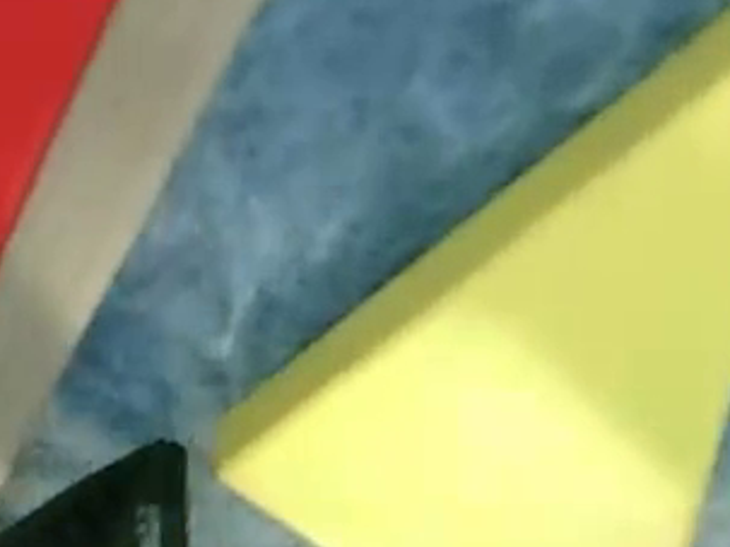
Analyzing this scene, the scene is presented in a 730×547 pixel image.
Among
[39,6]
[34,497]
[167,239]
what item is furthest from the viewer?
[34,497]

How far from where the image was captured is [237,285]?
0.106 metres

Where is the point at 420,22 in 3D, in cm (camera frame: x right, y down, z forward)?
(0.5, -2.1, 9.1)

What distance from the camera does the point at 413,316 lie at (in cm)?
9.7

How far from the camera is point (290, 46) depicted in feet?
0.302

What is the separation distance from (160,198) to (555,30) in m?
0.038

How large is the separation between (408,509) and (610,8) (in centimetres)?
5.2

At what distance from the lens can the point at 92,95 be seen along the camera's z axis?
8.6 cm

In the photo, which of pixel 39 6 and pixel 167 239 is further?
pixel 167 239

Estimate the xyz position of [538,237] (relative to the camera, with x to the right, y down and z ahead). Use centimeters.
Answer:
(1.4, -0.3, 9.2)

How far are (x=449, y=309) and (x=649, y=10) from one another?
29 mm

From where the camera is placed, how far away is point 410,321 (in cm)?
9.7

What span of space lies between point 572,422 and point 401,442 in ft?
0.052

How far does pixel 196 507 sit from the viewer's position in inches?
4.91

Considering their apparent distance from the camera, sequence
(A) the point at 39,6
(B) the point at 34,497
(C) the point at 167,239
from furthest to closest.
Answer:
(B) the point at 34,497 > (C) the point at 167,239 > (A) the point at 39,6

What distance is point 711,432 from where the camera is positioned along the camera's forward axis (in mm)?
105

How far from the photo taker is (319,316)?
0.356 feet

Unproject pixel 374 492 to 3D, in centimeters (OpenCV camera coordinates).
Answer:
(0.1, 2.2, 10.9)

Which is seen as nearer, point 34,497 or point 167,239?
point 167,239

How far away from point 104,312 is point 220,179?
0.020 m

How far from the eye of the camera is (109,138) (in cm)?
8.8

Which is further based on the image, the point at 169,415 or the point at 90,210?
the point at 169,415

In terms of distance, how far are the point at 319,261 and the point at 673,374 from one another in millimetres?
34
